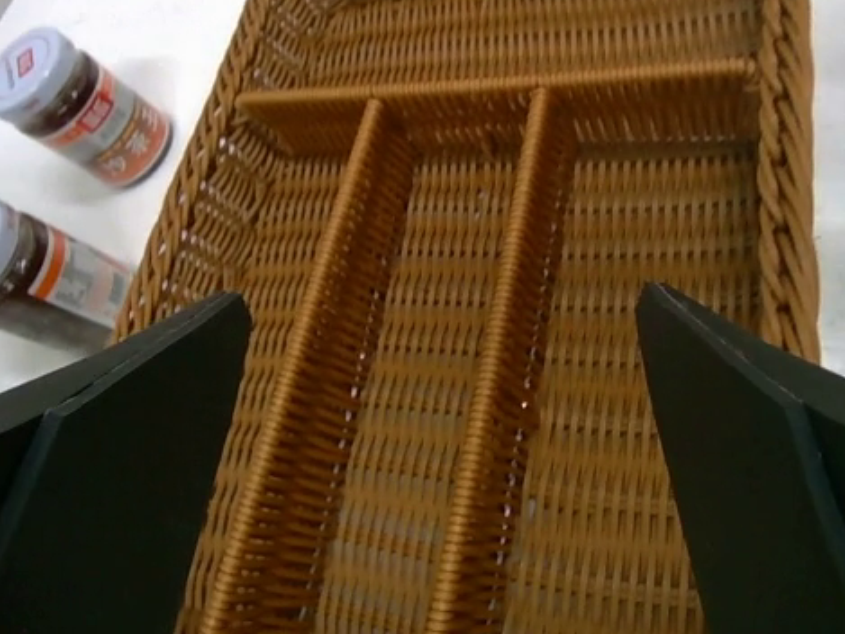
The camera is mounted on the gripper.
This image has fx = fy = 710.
How far must you still advance to be level with the brown wicker tray at (503, 107)? I need it in mm.

164 mm ahead.

distance left right from fingers to the brown wicker tray at (503, 107)? I need it in mm.

About 24 mm to the right.

